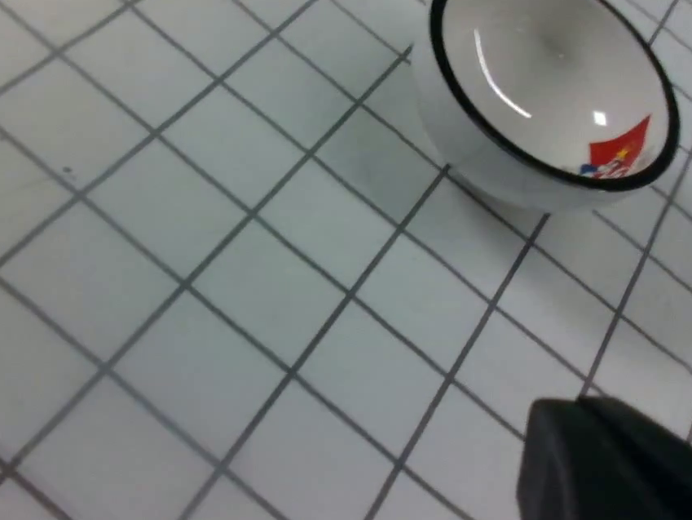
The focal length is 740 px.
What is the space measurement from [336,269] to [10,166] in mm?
120

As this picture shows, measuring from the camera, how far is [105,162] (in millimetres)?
261

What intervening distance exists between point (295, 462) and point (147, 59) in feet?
0.542

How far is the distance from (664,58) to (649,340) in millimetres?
186

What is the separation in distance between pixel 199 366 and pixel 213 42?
14.1 centimetres

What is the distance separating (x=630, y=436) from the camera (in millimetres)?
98

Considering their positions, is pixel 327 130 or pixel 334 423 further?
pixel 327 130

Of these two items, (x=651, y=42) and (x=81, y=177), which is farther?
(x=651, y=42)

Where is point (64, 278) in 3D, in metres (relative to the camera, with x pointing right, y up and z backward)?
(-0.091, -0.006, -0.236)

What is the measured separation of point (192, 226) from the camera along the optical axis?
26.3cm

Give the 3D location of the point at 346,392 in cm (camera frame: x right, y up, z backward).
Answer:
(0.0, -4.6, -25.7)

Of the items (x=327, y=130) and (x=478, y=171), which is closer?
(x=478, y=171)

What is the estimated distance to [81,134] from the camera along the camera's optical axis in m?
0.263

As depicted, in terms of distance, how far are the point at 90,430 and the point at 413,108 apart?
196mm

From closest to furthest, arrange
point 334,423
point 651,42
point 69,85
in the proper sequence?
point 334,423 < point 69,85 < point 651,42

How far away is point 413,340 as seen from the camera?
0.909 ft

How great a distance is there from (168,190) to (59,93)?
0.176 feet

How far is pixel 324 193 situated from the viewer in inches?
11.50

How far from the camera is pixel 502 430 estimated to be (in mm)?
274

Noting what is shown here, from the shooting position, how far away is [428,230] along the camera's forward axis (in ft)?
0.996

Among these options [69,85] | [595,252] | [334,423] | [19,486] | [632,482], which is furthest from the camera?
[595,252]

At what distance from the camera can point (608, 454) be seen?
95 mm

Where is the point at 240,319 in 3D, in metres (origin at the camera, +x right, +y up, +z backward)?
(-0.036, -0.021, -0.254)
